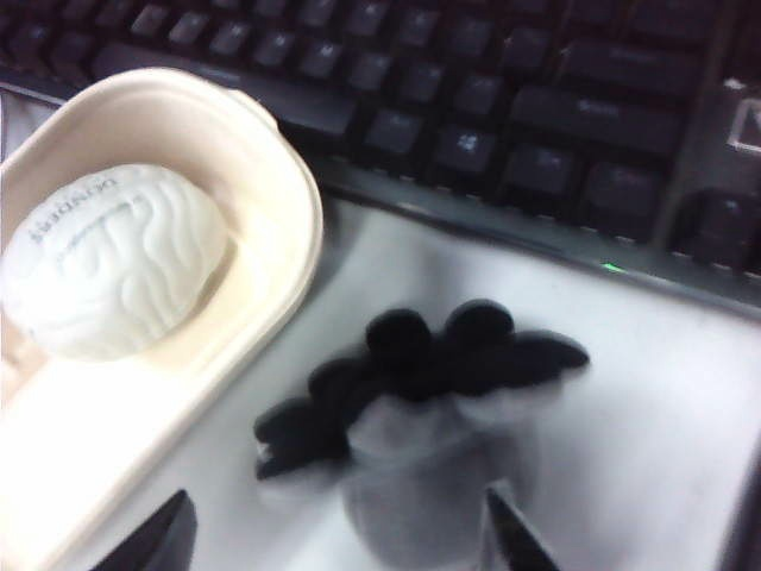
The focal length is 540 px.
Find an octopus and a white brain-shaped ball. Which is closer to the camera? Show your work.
Octopus: pixel (417, 405), depth ≈ 10.7 cm
White brain-shaped ball: pixel (114, 262), depth ≈ 16.3 cm
Compare the depths: 10.7 < 16.3
Closer to the camera: octopus
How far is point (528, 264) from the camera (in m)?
0.19
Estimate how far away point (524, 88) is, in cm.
16.6
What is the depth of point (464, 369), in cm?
11.9
